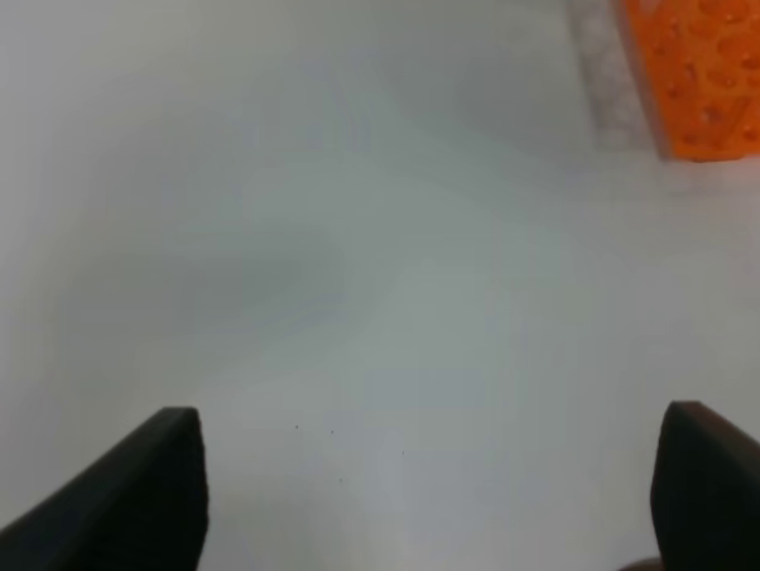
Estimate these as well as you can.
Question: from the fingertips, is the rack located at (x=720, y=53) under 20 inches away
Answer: Yes

